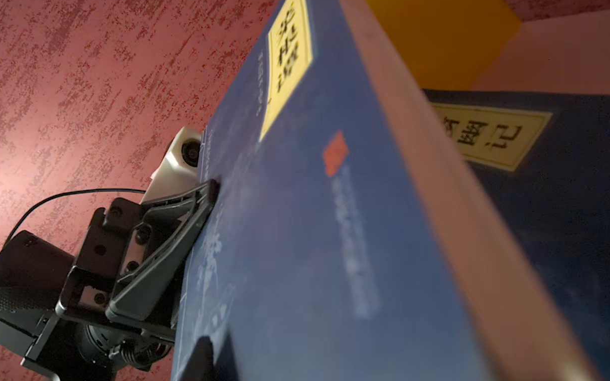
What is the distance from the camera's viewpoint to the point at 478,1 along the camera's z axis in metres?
0.267

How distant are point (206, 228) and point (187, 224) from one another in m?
0.013

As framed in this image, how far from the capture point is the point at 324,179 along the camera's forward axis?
0.079m

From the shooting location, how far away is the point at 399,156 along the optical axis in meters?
0.064

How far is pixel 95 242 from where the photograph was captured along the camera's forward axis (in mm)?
188

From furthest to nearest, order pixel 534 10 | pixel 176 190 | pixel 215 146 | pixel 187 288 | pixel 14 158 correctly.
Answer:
pixel 534 10 → pixel 14 158 → pixel 176 190 → pixel 215 146 → pixel 187 288

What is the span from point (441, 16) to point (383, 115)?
23.5cm

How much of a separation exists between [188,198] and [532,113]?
174mm

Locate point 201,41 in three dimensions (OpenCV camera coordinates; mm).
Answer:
(-163, -221, 501)

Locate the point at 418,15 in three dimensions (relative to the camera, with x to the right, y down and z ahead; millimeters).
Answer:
(79, -119, 259)

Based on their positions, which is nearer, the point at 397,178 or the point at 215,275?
the point at 397,178

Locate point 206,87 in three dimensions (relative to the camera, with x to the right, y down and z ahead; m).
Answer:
(-0.161, -0.157, 0.521)

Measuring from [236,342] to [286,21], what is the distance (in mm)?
127

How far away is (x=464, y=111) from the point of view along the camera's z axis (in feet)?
0.723

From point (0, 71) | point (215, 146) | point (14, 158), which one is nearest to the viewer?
point (215, 146)

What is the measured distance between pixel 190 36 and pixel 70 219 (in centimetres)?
35.0

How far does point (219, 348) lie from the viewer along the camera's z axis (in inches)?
3.78

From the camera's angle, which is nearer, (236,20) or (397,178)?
(397,178)

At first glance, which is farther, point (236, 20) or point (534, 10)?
point (534, 10)

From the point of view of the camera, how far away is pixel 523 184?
170mm

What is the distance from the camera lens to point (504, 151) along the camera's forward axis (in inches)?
7.33

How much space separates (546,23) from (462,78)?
0.056 m

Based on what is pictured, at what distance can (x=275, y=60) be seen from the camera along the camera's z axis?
14.7 cm
